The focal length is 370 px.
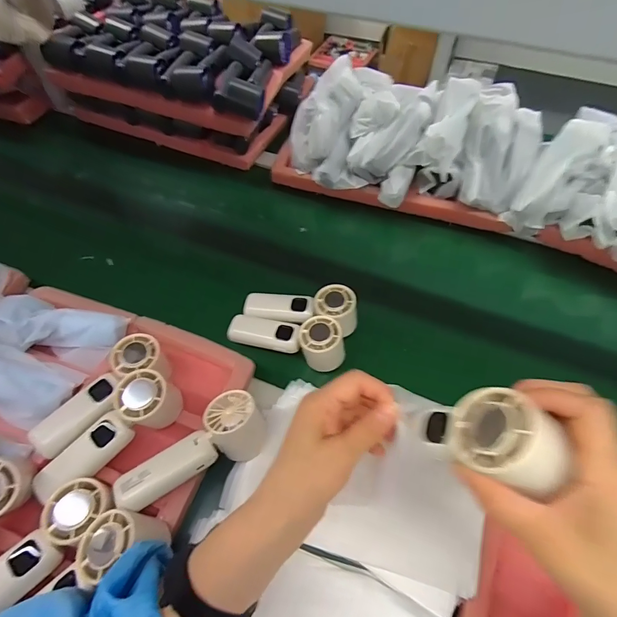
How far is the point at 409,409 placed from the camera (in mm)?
293

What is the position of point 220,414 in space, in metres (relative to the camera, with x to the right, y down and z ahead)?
(-0.091, 0.109, 0.383)

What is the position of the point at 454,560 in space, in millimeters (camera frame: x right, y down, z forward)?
(133, 230, 339)

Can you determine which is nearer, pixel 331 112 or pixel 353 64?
pixel 331 112

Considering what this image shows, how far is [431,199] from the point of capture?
636 mm

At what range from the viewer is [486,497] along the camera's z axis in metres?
0.22

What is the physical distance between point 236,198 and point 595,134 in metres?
0.64

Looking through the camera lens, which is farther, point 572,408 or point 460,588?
point 460,588

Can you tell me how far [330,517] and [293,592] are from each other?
6.7 cm

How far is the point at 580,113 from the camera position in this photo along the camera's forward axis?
733 millimetres

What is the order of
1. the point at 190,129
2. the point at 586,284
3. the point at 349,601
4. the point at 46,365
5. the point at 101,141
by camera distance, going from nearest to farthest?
the point at 349,601
the point at 46,365
the point at 586,284
the point at 190,129
the point at 101,141

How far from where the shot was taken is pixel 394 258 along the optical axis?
2.401ft

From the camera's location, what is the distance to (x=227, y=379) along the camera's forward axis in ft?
1.53

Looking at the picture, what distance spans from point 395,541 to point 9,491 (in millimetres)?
357

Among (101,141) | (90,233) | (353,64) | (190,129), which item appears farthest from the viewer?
(90,233)

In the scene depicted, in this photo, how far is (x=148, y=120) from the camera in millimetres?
757

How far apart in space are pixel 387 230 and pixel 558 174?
0.907ft

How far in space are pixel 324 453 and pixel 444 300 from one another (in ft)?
1.82

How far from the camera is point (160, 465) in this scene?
0.37 m

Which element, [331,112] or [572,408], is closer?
[572,408]

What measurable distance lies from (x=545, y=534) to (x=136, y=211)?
48.48 inches

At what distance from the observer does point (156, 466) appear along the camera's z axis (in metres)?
0.37

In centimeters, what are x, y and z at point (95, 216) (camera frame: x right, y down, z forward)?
(-62.2, -27.0, 108.0)
